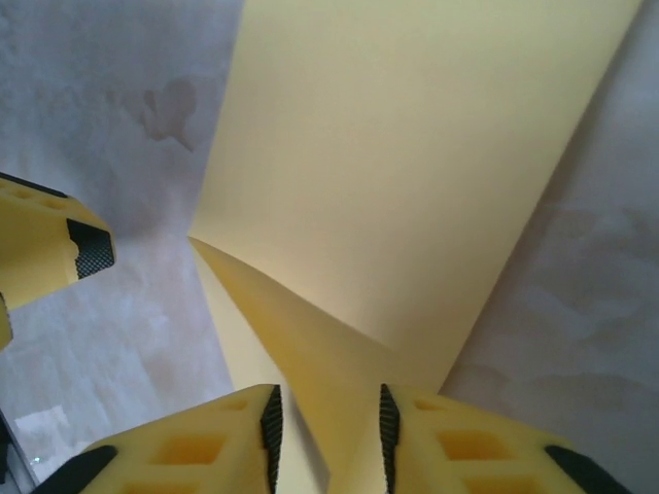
How far does the spot at pixel (61, 169) lie from the point of view of this shot, in centimeters? Just the number.
23.9
How far does the spot at pixel (442, 216) lie from the point of view of this shot, in centimeters? Just the number.
10.1
How far does the spot at pixel (83, 176) lie from the point of view of this shot, in centimeters? Just the number.
22.0
How far does the spot at pixel (340, 223) lie from the point of view of this shot, in centimeters? Just the number.
11.9
How far does the spot at pixel (265, 87) lie from the point of view of this shot, in centimeters? Just the number.
13.5
How far does the spot at pixel (278, 232) lie from the point of view of this shot, in centimeters? Just the number.
13.4
